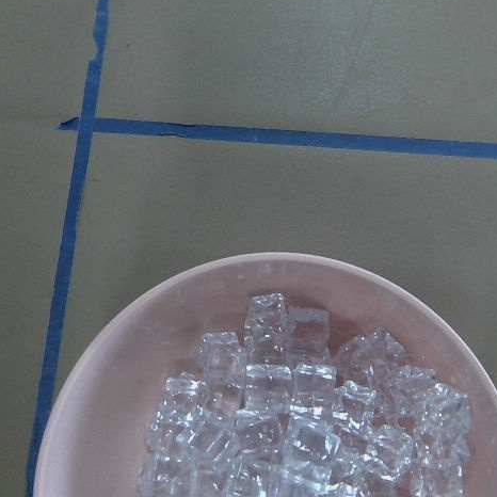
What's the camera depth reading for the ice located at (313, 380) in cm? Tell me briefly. 25.7 cm from the camera.
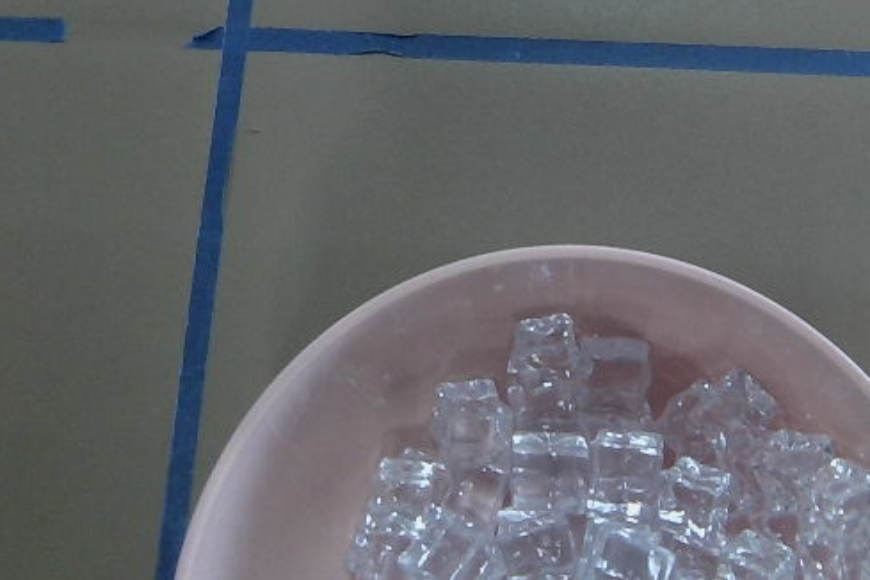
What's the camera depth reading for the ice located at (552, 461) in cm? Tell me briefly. 26.0 cm from the camera.
